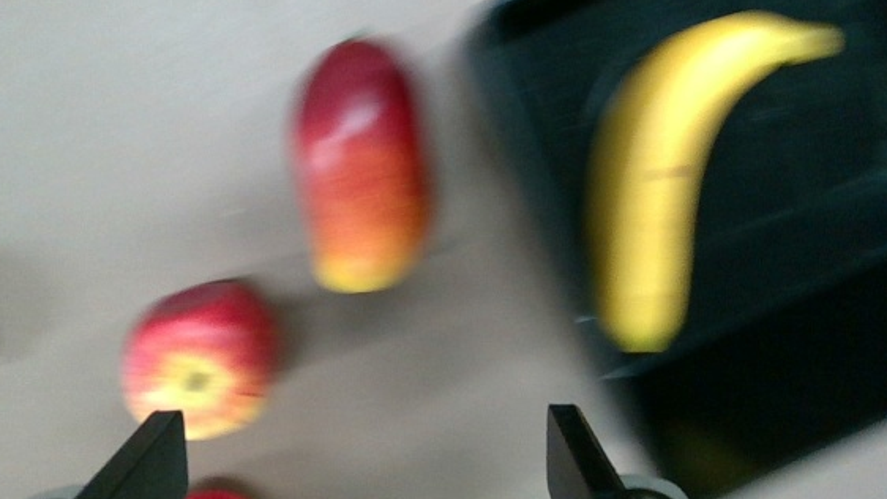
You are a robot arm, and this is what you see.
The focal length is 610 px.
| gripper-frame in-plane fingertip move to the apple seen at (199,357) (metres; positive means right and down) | (-0.085, 0.024) |
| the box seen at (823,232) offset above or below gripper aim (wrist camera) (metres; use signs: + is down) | -0.020 |
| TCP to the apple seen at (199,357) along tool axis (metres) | 0.112 |
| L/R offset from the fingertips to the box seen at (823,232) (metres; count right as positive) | 0.255 |
